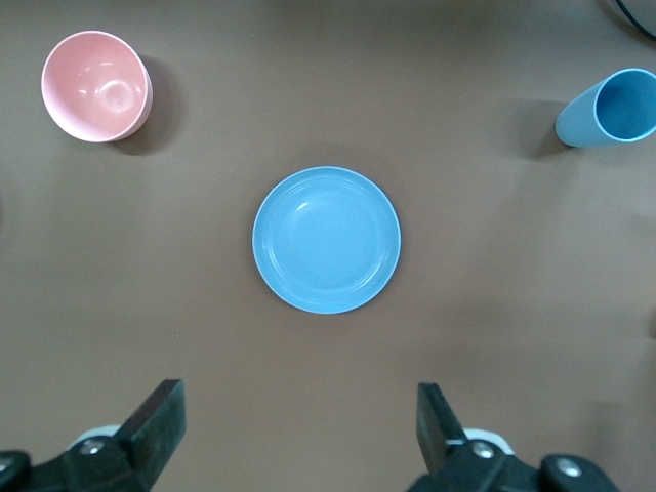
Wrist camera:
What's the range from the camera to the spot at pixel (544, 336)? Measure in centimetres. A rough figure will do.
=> 56 cm
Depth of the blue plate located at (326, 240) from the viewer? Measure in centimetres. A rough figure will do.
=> 56 cm
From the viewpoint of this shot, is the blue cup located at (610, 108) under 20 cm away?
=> no
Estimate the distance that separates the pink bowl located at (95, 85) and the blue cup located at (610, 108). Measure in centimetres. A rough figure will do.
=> 68 cm
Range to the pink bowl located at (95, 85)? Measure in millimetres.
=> 539 mm
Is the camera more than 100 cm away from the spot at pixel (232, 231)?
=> no
